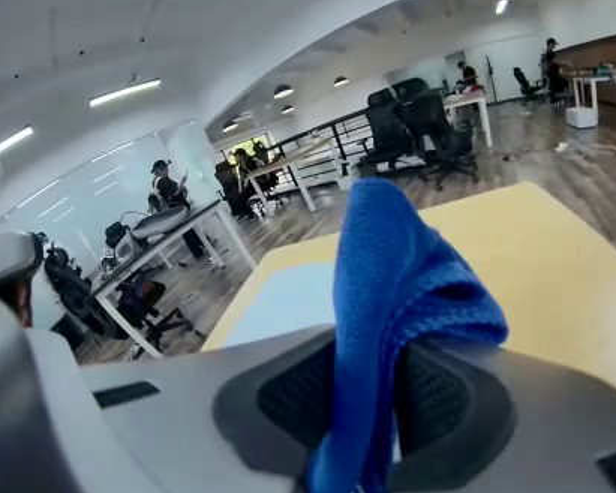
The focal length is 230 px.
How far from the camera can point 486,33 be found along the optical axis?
2.355m

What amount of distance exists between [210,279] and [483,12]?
260.14 inches

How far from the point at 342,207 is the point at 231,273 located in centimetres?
146.3

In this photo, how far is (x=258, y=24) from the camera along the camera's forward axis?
8.748 ft

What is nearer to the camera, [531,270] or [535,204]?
[531,270]

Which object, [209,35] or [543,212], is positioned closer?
[543,212]

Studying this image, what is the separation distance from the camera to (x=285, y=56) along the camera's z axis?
2.783 metres

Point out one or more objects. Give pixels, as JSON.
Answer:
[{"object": "sheet", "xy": [285, 291]}, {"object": "blue cloth", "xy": [393, 291]}]

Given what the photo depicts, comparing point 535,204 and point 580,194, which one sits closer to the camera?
point 535,204

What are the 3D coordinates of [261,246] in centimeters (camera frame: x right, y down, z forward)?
(-56.0, 0.5, 281.9)

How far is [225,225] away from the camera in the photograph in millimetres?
2061

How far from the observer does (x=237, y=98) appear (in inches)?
152.52

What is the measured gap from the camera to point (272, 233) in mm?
3037

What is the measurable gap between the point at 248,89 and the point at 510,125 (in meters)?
4.878

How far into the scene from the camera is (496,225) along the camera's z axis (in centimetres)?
25.9

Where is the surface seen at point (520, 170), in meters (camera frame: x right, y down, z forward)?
(2.013, -0.698, 1.462)

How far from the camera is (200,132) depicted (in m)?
4.768

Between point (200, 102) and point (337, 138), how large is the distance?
139.59 inches
